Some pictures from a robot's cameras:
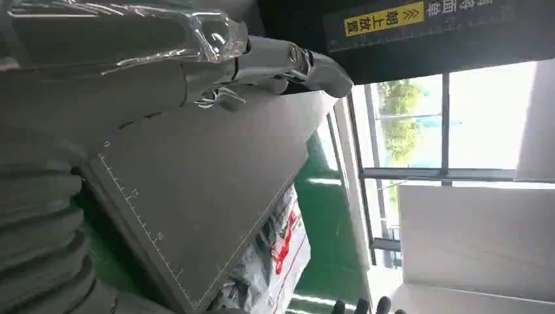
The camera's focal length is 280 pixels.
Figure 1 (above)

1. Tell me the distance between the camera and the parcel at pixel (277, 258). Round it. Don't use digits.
eighteen inches
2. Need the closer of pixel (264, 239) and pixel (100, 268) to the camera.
pixel (100, 268)
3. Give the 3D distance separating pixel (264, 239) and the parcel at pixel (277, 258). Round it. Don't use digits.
two inches
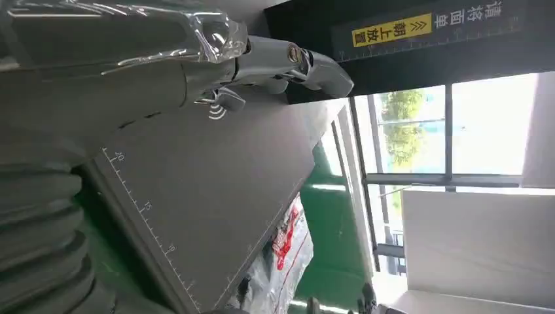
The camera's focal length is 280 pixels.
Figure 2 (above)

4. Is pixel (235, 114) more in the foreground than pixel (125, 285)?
no
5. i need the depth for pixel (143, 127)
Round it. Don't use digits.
ten inches
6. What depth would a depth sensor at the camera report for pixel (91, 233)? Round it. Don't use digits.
nine inches
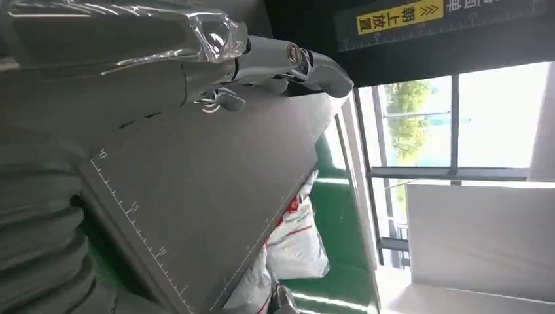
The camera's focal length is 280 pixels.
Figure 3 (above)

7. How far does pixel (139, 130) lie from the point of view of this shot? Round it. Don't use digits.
nine inches
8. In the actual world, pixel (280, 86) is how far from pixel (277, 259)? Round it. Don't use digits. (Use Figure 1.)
eleven inches
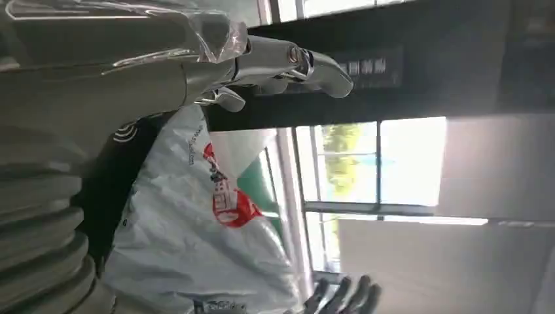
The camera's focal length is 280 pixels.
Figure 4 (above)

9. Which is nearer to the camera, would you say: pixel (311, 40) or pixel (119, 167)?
pixel (119, 167)
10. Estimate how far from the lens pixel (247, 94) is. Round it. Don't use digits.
seventeen inches
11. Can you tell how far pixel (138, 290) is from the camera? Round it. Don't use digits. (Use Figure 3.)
nine inches
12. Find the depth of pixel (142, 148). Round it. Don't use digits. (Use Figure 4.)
fourteen inches
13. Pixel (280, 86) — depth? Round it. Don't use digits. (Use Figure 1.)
eighteen inches
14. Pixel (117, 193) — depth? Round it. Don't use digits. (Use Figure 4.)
twelve inches
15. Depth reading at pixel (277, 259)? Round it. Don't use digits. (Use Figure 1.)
eighteen inches
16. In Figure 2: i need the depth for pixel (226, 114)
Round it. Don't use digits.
fourteen inches
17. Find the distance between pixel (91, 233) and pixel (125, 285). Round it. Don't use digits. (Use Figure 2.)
two inches
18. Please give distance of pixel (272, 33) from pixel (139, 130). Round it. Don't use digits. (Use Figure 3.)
ten inches
